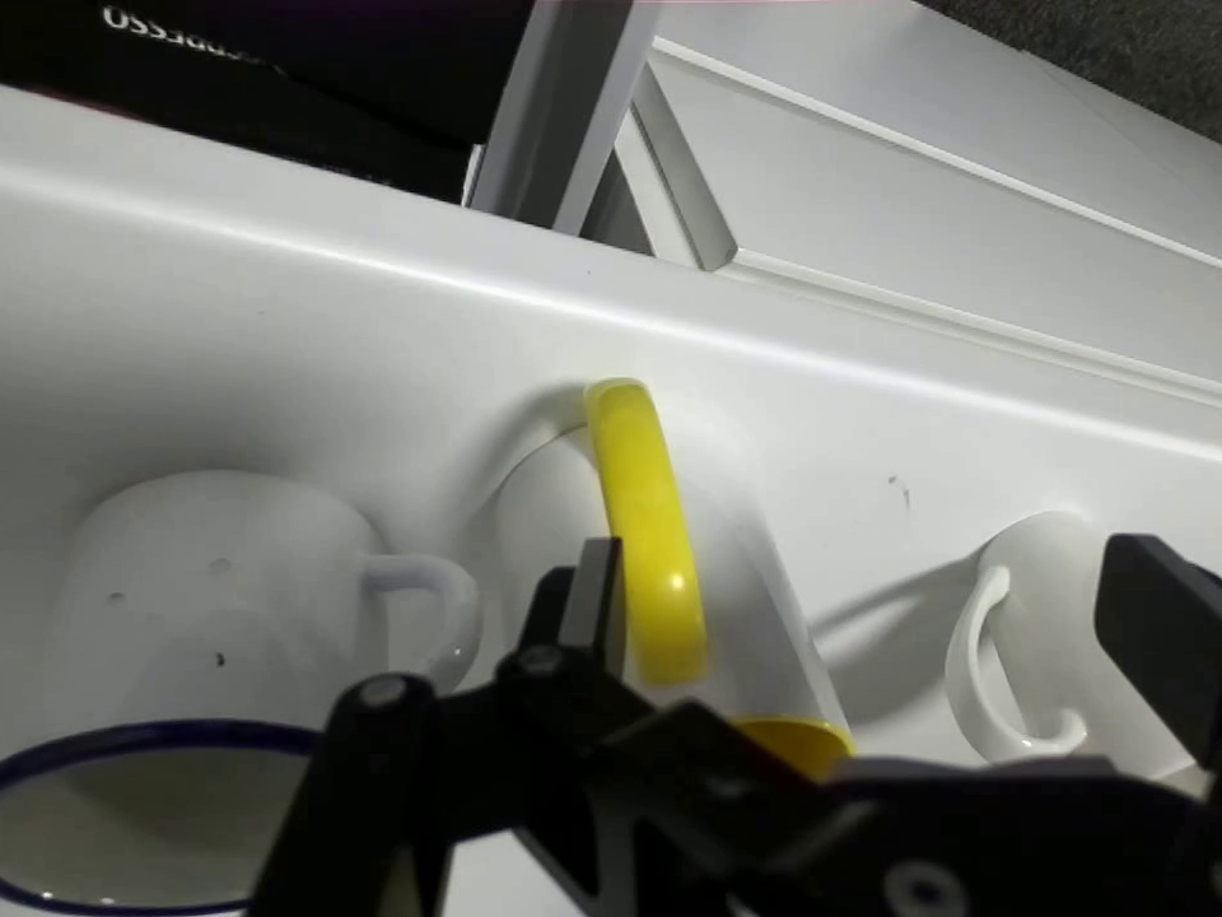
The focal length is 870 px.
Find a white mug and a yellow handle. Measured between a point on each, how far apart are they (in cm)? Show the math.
White mug: pixel (233, 581), depth ≈ 20.0 cm
Yellow handle: pixel (624, 428), depth ≈ 19.1 cm
Difference in the image plane ≈ 9.6 cm
Depth difference = 20.0 − 19.1 = 0.9 cm
Distance = √(difference in the image plane² + depth difference²) = √(9.6² + 0.9²) = 9.6 cm
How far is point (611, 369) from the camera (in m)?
0.23
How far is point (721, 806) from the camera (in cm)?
8.3
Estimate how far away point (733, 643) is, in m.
0.20
